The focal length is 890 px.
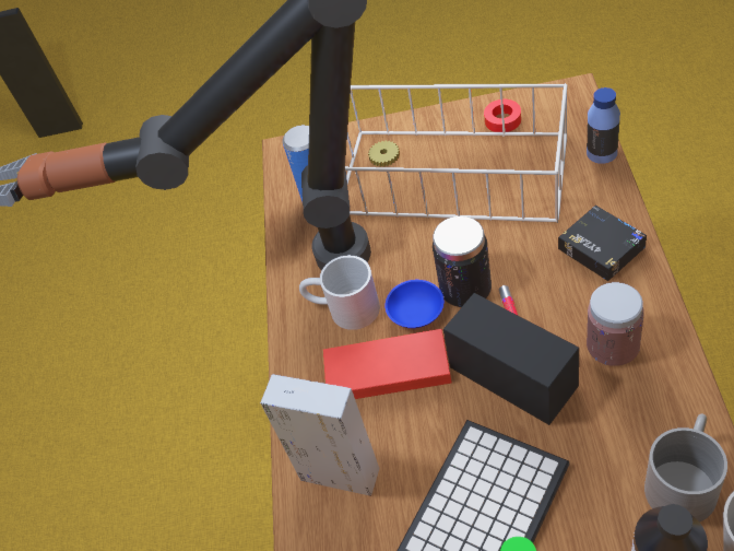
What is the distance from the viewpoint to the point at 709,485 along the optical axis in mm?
1005

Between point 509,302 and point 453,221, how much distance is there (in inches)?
5.27

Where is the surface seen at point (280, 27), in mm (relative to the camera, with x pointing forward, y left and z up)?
(966, 94, 269)

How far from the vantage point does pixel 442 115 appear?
1389mm

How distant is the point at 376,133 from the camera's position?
1447mm

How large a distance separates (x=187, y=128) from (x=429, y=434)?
0.47m

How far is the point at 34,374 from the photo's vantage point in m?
2.44

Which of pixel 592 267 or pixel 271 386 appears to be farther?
pixel 592 267

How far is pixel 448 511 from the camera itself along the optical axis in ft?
3.35

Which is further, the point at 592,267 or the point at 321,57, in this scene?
the point at 592,267

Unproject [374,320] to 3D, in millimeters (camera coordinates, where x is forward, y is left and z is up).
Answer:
(1225, -10, -62)

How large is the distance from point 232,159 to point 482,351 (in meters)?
1.93

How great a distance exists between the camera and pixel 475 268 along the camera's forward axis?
1146 mm

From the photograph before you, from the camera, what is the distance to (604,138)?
4.232 ft

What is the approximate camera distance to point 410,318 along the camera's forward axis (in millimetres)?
1212

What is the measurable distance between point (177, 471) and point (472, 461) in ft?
4.25

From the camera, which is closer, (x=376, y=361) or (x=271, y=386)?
(x=271, y=386)
